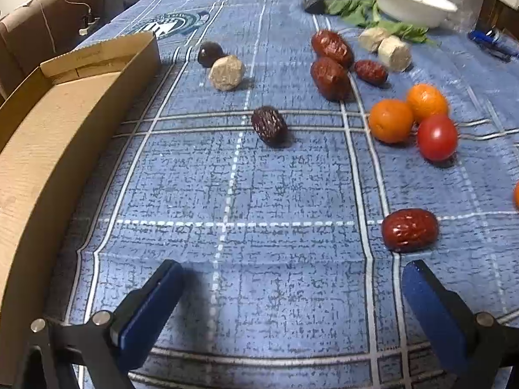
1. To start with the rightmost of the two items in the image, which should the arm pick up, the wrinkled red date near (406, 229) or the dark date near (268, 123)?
The wrinkled red date.
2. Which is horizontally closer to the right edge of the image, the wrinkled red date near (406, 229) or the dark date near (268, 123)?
The wrinkled red date.
